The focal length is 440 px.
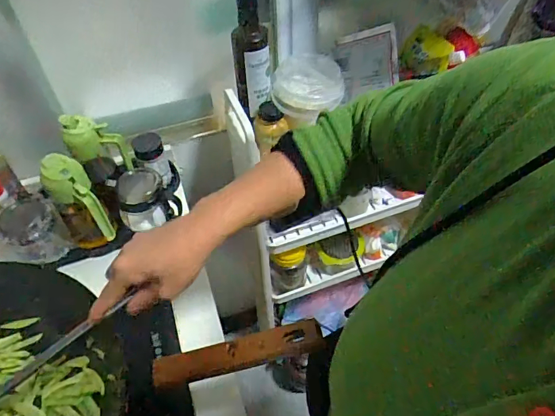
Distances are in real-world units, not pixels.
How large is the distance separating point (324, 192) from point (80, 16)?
18.64 inches

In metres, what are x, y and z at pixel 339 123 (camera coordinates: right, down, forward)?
(0.063, -0.086, 0.450)

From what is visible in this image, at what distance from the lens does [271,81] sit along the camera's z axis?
0.717 meters

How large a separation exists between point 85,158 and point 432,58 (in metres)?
0.622

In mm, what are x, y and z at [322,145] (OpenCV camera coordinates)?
(45, -63, 445)

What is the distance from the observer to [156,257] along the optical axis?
0.415m

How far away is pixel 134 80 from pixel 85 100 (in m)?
0.103

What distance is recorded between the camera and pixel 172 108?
0.832 metres

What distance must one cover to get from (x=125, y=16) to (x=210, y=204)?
40.6cm

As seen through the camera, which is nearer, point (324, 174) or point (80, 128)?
point (324, 174)

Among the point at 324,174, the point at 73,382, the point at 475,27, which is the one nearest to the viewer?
the point at 324,174

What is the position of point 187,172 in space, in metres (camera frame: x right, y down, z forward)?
(-0.193, -0.075, 0.936)

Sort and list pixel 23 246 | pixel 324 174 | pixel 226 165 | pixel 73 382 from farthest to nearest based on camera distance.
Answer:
1. pixel 226 165
2. pixel 23 246
3. pixel 73 382
4. pixel 324 174

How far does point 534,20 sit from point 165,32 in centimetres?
62.2

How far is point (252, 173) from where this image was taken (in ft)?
1.476

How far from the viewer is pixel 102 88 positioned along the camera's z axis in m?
0.820

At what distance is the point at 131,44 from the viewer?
74.0 centimetres

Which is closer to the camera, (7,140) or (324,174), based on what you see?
(324,174)

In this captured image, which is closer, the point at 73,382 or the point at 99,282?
the point at 73,382

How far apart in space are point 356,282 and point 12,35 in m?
1.028

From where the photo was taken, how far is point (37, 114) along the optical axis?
0.813 m

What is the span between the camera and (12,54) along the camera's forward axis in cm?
69.2

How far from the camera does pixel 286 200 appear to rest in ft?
1.442
